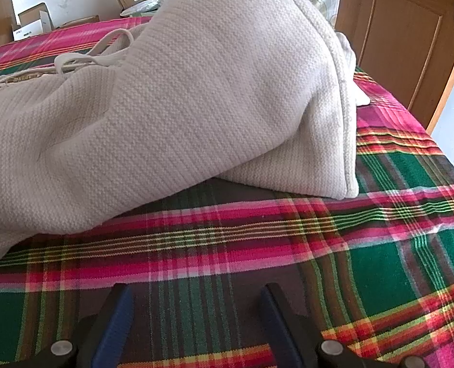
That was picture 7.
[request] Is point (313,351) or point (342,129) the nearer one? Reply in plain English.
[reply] In the comparison between point (313,351) and point (342,129), the closer to the camera is point (313,351).
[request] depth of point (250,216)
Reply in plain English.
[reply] Relative to the camera, point (250,216) sits at a depth of 16.8 cm.
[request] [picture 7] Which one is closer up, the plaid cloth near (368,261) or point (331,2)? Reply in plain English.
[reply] Of the plaid cloth near (368,261) and point (331,2), nearest the camera position is the plaid cloth near (368,261).
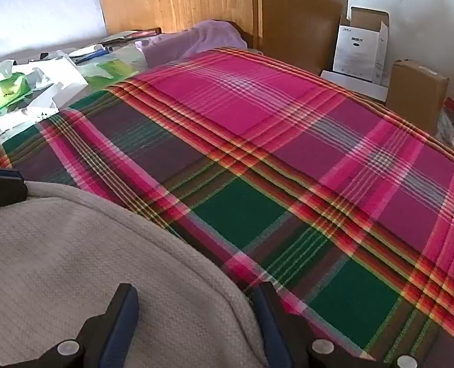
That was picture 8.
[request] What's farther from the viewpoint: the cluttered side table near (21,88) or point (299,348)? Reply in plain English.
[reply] Between point (299,348) and the cluttered side table near (21,88), the one that lies farther from the camera is the cluttered side table near (21,88).
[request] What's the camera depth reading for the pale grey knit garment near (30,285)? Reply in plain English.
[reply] The camera sees the pale grey knit garment near (30,285) at a depth of 10.9 cm.
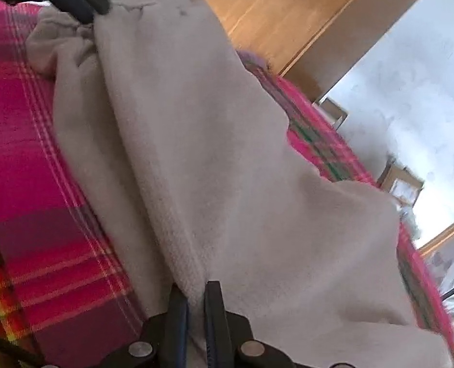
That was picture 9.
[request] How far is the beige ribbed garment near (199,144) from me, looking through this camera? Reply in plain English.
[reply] The beige ribbed garment near (199,144) is at a depth of 17.0 cm.
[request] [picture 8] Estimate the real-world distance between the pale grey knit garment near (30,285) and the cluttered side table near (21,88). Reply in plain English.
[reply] The cluttered side table near (21,88) lies at a distance from the pale grey knit garment near (30,285) of about 72.7 cm.
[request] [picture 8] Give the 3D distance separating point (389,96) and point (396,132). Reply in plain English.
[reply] The segment joining point (389,96) and point (396,132) has a length of 71.6 cm.
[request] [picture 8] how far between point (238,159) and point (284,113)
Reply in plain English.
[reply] The distance separating point (238,159) and point (284,113) is roughly 7.0 cm.
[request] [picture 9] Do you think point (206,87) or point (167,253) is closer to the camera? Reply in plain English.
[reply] Between point (206,87) and point (167,253), the one that comes first in depth is point (167,253).
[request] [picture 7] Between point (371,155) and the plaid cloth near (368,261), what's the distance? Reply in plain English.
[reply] Between point (371,155) and the plaid cloth near (368,261), the distance is 10.3 cm.
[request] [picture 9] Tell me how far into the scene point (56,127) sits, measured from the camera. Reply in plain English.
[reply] Point (56,127) sits 14.4 cm from the camera.
